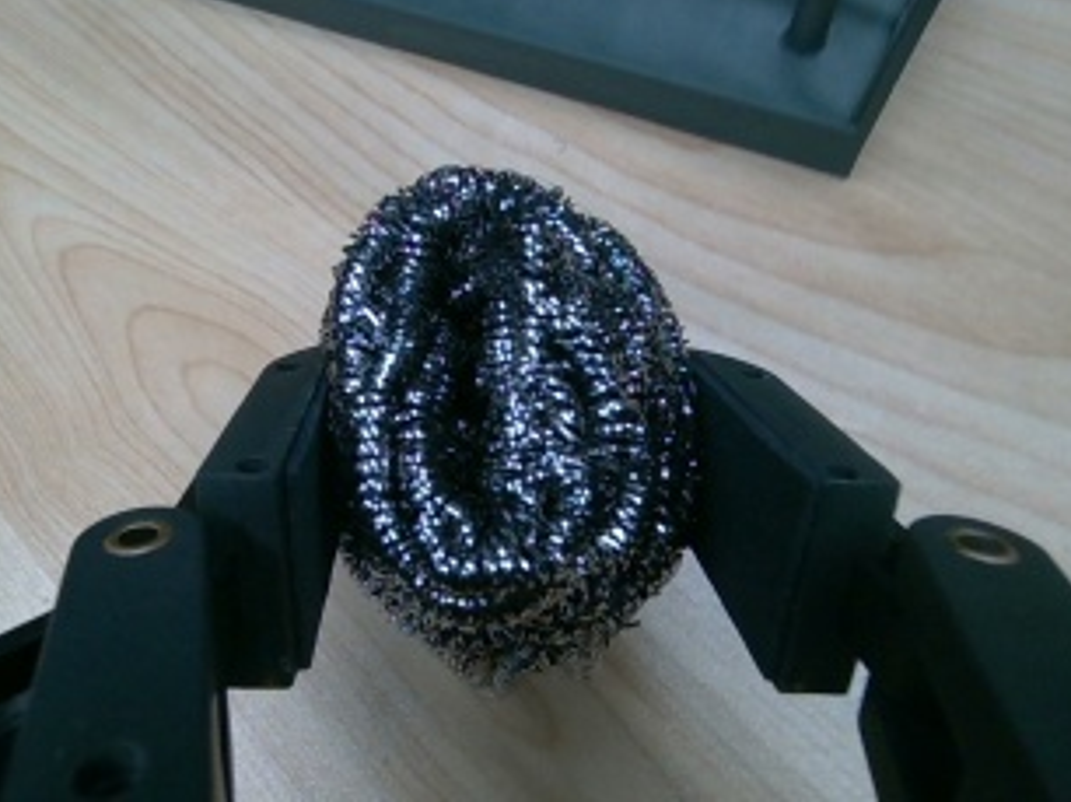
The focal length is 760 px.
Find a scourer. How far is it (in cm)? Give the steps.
Pixel: (509, 390)
Opposite edges: (492, 172), (532, 671)
Span in pixels = sqrt((532 - 492)**2 + (671 - 172)**2) = 501 px
Real span ~ 6.1 cm
Distance = focal length * real span / span in pixels = 760 * 6.1 / 501 = 9.3 cm
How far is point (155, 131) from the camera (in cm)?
20.2
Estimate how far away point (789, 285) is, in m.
0.157
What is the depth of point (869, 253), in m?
0.159
